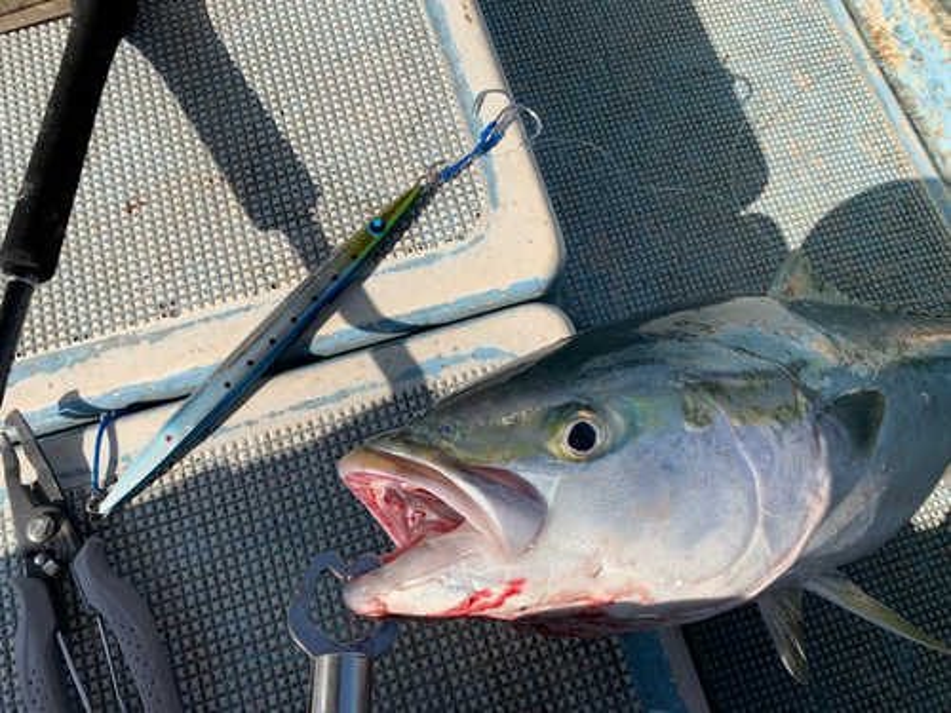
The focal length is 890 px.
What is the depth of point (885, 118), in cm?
52.1
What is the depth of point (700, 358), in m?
0.288
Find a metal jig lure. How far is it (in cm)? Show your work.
Location: (290, 322)
Edge pixels: (92, 516), (522, 105)
Apparent span = √((522 - 92)² + (516 - 105)²) = 595 px
Actual span ≈ 24.0 cm
Depth = focal length · actual span / apparent span = 890 · 24.0 / 595 = 35.9 cm
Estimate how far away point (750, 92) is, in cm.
52.1
